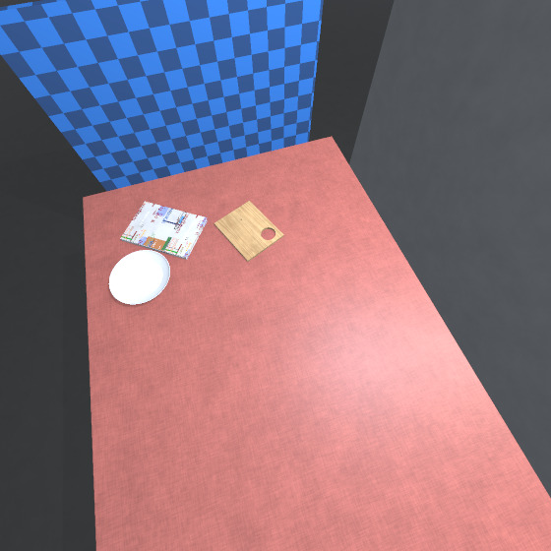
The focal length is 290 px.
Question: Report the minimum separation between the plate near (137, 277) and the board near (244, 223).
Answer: 6.8 inches

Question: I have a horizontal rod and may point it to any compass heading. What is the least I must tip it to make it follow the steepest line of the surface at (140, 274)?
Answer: 0°

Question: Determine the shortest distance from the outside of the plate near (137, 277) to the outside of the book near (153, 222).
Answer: 0.5 inches

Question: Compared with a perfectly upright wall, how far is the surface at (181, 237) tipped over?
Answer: 90°

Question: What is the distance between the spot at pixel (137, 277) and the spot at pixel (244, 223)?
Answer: 13.3 inches

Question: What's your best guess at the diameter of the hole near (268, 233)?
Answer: 1.7 inches

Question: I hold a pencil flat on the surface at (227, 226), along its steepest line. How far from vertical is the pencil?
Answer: 90°

